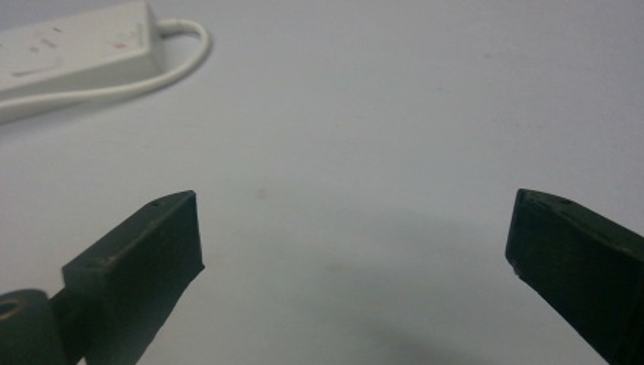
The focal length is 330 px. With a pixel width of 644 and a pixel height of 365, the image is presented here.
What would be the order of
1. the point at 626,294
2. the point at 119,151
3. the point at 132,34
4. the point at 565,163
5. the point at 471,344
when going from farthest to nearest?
the point at 132,34 → the point at 119,151 → the point at 565,163 → the point at 471,344 → the point at 626,294

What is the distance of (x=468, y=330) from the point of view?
5.29 inches

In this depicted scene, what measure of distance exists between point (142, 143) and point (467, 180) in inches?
8.08

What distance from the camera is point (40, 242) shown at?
0.178m

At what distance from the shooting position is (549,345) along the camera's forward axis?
129 millimetres

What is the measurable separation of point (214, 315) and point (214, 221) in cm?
5.0

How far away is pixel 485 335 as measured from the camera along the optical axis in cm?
13.3

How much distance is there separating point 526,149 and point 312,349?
16.0 centimetres

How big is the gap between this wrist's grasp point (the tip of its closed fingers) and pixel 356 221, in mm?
60

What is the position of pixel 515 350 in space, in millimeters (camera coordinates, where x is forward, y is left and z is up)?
(129, -76, -66)

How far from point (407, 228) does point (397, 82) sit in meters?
0.119

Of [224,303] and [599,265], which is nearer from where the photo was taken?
[599,265]

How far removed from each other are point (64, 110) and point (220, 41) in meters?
0.135

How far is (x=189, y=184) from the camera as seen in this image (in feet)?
0.637

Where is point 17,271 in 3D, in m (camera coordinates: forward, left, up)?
(0.168, 0.156, -0.046)

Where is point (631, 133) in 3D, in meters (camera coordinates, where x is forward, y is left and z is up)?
(0.191, -0.180, 0.029)

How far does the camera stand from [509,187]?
0.175m

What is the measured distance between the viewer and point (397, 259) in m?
0.156

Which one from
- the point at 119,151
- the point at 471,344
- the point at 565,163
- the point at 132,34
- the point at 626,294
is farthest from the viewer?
the point at 132,34

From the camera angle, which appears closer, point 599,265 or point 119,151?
point 599,265

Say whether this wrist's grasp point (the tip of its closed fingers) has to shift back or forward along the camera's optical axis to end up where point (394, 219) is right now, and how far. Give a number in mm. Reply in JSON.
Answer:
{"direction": "forward", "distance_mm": 56}

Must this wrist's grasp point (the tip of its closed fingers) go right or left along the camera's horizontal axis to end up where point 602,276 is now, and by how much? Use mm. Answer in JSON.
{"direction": "right", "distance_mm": 47}

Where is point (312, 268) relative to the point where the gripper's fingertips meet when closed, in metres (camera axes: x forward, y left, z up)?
(0.044, 0.013, -0.034)

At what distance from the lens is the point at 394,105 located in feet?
0.728

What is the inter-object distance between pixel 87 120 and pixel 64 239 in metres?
0.104

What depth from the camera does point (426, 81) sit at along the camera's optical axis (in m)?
0.235

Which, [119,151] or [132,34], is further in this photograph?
[132,34]
